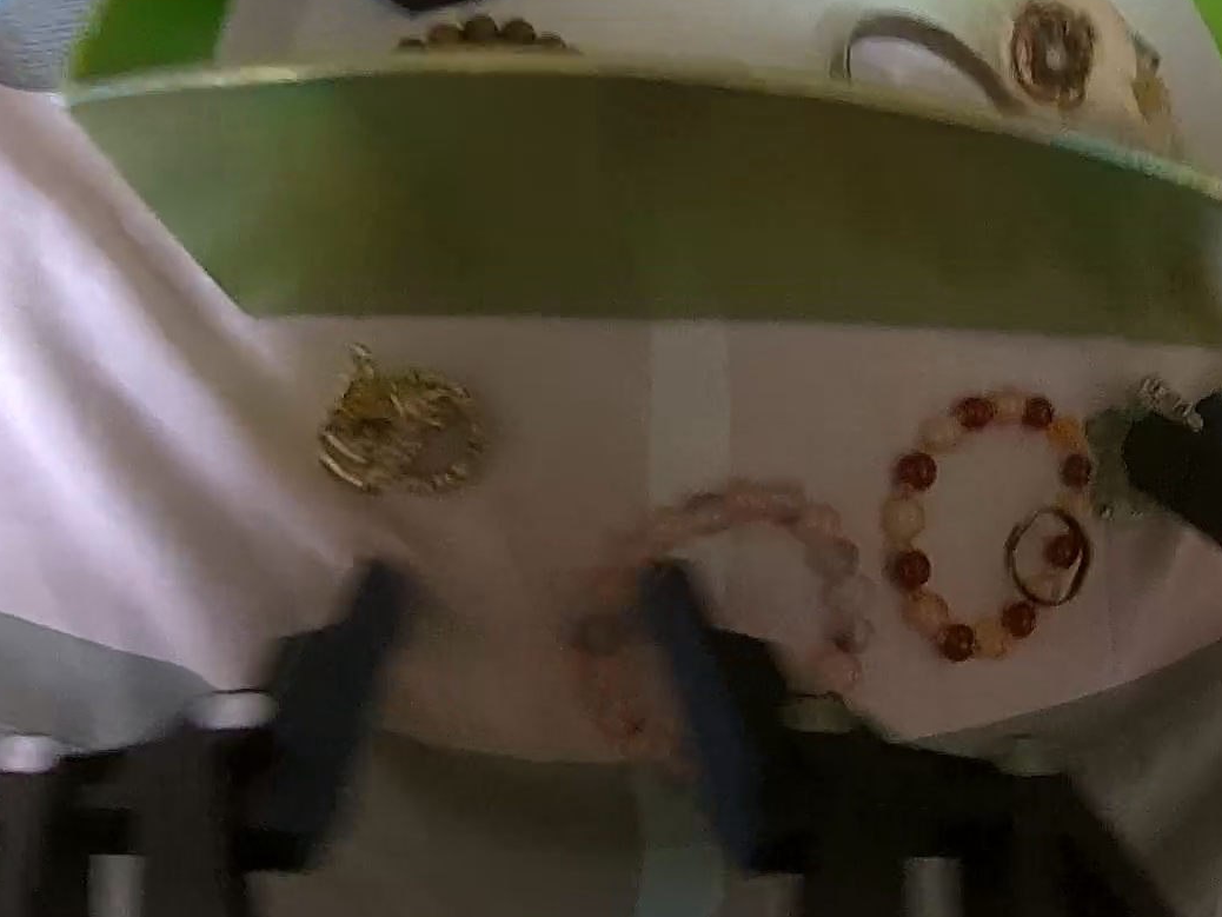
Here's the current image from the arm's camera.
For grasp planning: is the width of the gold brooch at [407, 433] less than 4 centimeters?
Yes

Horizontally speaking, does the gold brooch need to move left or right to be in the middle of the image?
Right

